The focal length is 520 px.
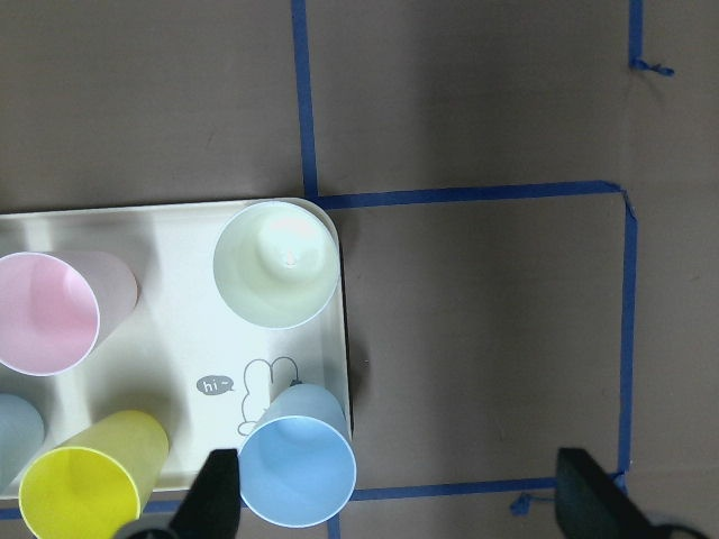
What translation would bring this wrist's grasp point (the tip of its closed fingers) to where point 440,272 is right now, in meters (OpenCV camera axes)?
(0.048, -0.057, 0.238)

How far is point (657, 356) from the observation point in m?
0.414

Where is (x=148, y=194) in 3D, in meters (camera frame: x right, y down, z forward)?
(-0.156, -0.056, 0.382)

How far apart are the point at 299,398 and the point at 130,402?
142 millimetres

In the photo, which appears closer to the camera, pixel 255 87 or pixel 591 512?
pixel 591 512

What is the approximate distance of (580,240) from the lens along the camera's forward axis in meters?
0.397

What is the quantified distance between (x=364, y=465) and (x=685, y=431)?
264mm

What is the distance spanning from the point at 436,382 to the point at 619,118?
0.241 meters

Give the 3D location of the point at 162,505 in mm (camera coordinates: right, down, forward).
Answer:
(-163, 191, 423)

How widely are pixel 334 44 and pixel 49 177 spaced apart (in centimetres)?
22.7

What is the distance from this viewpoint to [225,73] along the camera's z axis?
36.9 centimetres

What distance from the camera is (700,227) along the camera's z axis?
0.398m

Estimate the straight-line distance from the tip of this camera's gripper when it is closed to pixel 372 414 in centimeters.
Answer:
26.2

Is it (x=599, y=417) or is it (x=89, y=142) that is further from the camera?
(x=599, y=417)

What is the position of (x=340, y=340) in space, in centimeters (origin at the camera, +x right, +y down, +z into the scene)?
(-1.6, 5.3, 40.2)

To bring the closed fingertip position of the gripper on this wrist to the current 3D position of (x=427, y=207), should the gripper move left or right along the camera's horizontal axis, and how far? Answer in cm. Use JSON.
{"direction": "right", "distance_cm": 3.6}

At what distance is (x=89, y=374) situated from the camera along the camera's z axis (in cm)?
40.1

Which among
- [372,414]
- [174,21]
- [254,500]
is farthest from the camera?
[372,414]

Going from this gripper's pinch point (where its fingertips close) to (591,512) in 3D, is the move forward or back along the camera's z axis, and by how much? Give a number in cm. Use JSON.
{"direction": "back", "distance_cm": 3.7}

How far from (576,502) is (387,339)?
0.276 m

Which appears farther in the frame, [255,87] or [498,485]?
[498,485]

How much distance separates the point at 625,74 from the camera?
37.7 cm

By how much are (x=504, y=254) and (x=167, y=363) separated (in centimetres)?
27.2

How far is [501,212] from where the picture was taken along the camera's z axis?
15.41 inches

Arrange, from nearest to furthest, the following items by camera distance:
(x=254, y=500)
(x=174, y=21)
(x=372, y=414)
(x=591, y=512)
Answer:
(x=591, y=512), (x=254, y=500), (x=174, y=21), (x=372, y=414)

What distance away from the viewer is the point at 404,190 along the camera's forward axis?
387mm

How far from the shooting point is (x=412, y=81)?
37.4cm
